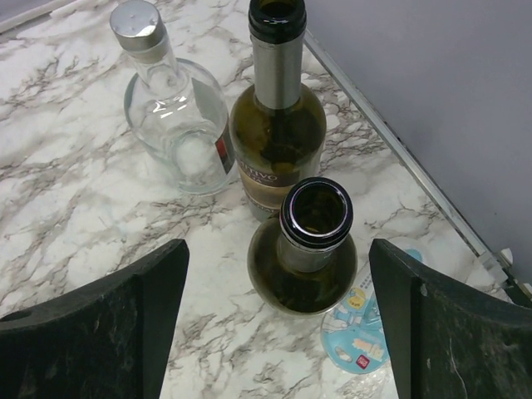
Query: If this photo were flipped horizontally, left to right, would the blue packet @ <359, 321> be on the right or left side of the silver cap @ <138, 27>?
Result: Left.
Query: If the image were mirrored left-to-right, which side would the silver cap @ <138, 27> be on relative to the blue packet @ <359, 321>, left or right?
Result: Right.
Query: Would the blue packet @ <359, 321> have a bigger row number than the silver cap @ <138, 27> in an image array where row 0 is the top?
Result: Yes.
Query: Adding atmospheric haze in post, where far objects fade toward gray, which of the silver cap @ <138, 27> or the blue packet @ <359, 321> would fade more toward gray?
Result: The blue packet.
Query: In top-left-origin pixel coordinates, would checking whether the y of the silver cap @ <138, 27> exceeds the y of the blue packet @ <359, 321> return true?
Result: No.
